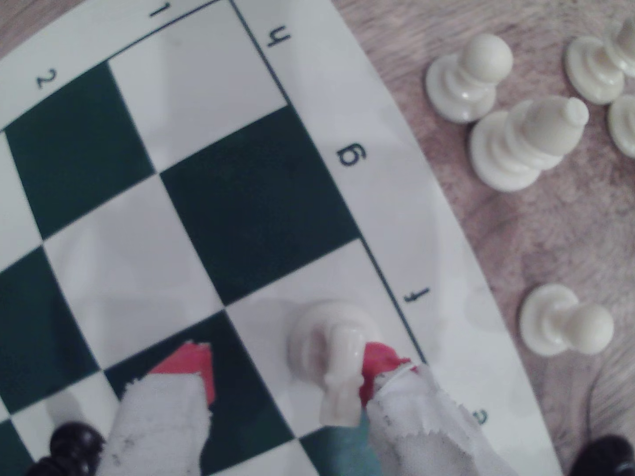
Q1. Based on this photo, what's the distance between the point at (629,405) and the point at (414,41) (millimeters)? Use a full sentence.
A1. The segment joining the point at (629,405) and the point at (414,41) has a length of 122 mm.

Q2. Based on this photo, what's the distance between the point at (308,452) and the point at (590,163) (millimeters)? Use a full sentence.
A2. The segment joining the point at (308,452) and the point at (590,163) has a length of 107 mm.

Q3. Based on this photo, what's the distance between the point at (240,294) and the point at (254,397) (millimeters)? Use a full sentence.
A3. The segment joining the point at (240,294) and the point at (254,397) has a length of 25 mm.

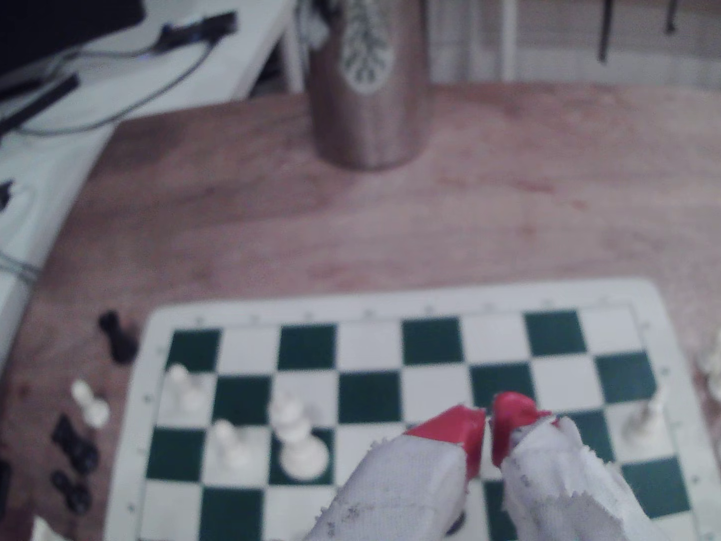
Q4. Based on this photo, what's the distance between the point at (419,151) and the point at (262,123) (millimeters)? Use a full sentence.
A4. The segment joining the point at (419,151) and the point at (262,123) has a length of 151 mm.

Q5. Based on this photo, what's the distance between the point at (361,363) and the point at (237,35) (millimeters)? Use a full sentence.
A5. The segment joining the point at (361,363) and the point at (237,35) has a length of 523 mm.

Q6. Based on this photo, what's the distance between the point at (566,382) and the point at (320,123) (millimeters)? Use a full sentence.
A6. The segment joining the point at (566,382) and the point at (320,123) has a length of 263 mm.

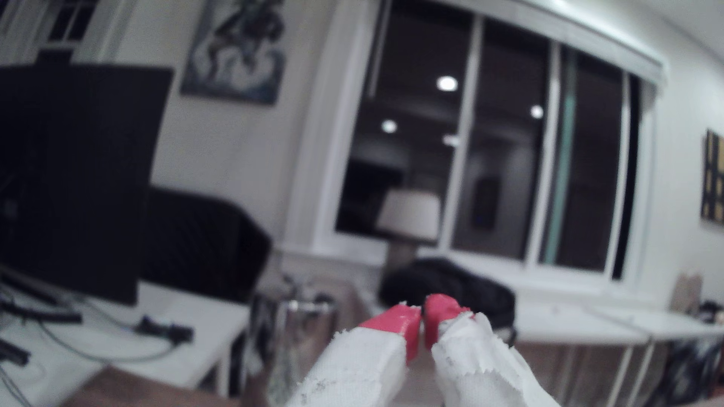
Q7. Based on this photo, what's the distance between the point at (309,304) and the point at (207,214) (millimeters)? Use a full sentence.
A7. The segment joining the point at (309,304) and the point at (207,214) has a length of 1027 mm.

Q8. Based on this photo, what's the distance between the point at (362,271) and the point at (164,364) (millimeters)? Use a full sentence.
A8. The segment joining the point at (362,271) and the point at (164,364) has a length of 1155 mm.

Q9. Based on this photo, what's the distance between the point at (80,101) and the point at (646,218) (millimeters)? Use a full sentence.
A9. The segment joining the point at (80,101) and the point at (646,218) has a length of 2226 mm.

